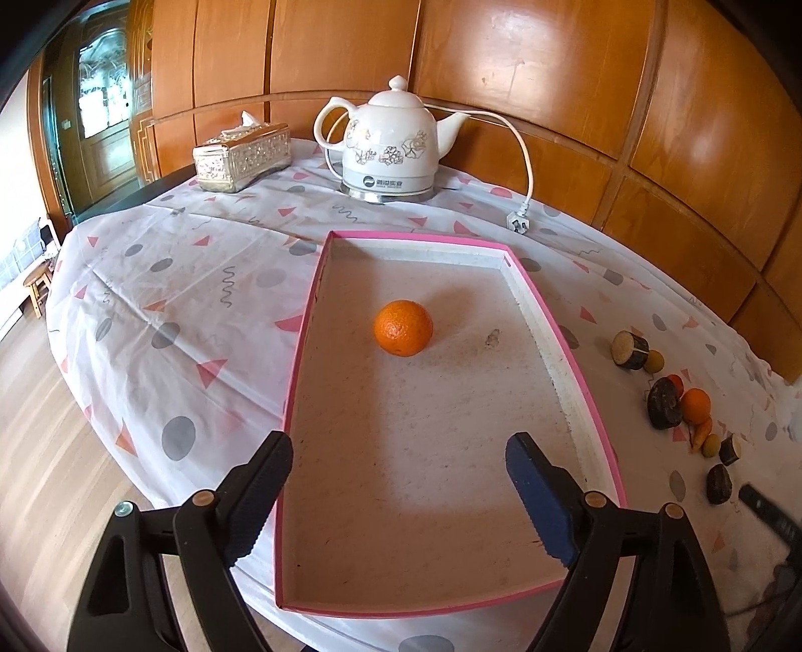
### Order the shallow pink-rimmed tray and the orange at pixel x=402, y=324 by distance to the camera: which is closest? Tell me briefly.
the shallow pink-rimmed tray

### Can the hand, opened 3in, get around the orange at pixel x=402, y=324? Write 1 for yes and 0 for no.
1

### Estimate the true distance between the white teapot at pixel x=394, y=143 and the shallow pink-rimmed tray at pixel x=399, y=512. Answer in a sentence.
I'd say 16.5in.

